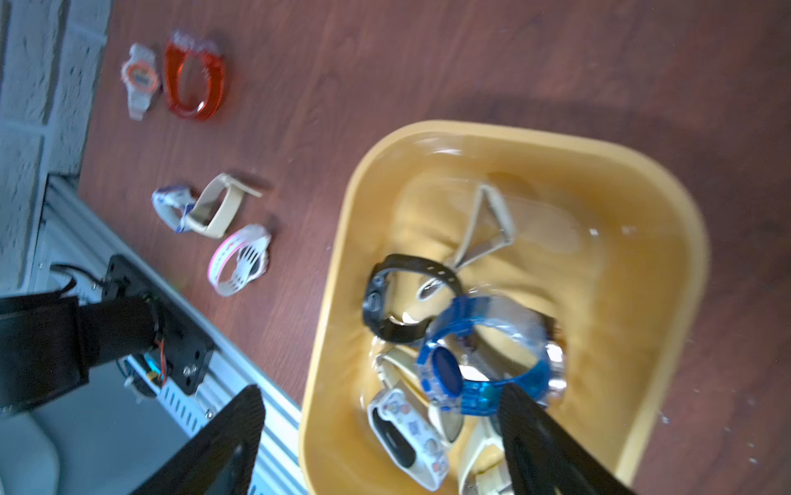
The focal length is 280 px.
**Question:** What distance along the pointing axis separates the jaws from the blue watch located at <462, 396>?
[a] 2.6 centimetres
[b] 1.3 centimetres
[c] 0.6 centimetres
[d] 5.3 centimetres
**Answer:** [d]

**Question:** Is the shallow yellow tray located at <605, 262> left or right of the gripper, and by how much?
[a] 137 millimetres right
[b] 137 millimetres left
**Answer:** [a]

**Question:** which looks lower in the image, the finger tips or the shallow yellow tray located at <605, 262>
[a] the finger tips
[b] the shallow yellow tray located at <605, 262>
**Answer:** [a]

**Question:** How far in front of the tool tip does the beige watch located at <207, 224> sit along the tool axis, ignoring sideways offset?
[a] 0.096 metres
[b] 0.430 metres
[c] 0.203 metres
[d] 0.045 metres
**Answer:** [c]

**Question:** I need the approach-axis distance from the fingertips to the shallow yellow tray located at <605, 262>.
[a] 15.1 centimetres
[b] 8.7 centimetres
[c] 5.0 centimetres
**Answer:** [b]

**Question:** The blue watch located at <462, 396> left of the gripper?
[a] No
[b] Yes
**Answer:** [a]

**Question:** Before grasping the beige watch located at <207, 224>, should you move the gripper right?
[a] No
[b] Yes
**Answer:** [a]

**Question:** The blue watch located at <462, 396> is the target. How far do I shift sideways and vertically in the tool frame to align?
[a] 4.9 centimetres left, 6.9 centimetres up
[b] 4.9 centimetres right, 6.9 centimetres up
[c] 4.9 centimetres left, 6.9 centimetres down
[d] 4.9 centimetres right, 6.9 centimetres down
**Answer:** [d]

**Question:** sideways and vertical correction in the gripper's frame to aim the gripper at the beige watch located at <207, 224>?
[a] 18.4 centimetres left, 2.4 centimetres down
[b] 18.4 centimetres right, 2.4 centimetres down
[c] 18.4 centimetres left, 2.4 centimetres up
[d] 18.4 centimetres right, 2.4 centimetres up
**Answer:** [a]

